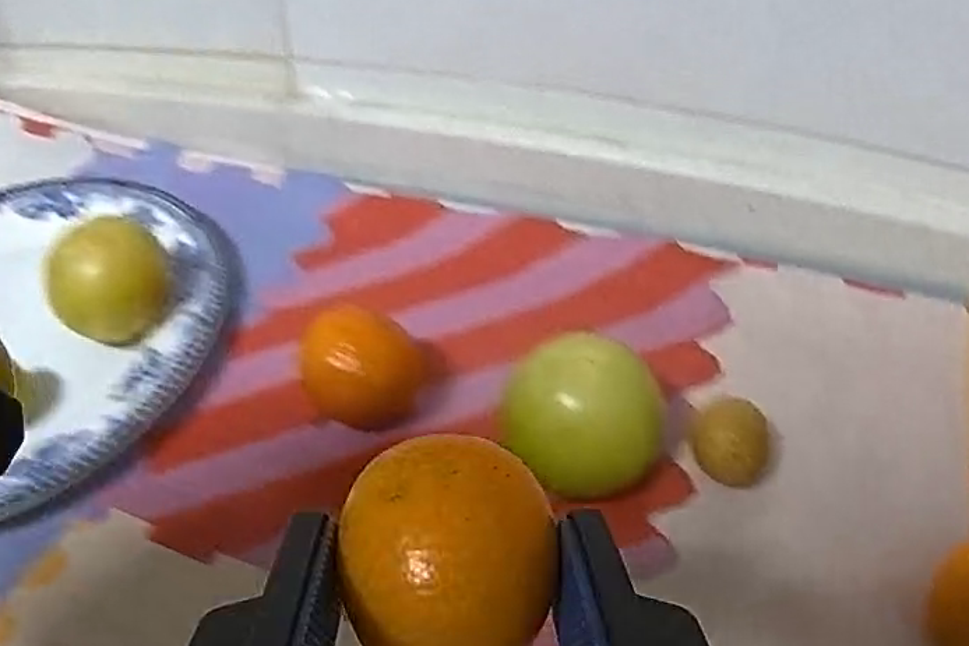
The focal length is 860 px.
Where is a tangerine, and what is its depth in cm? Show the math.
Pixel: (360, 366)
Edges: (300, 335), (417, 405)
Apparent size = sqrt((417 - 300)**2 + (405 - 335)**2) = 136 px
True size ~ 4.4 cm
Depth = focal length * true size / apparent size = 860 * 4.4 / 136 = 27.8 cm
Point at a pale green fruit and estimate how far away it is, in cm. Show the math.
Pixel: (581, 415)
Edges: (529, 353), (646, 479)
Apparent size = sqrt((646 - 529)**2 + (479 - 353)**2) = 172 px
True size ~ 5.1 cm
Depth = focal length * true size / apparent size = 860 * 5.1 / 172 = 25.5 cm
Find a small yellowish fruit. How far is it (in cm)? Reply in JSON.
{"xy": [730, 440], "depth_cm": 24.9}
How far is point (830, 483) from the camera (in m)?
0.26
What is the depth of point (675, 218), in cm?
33.7
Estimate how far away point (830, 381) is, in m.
0.29
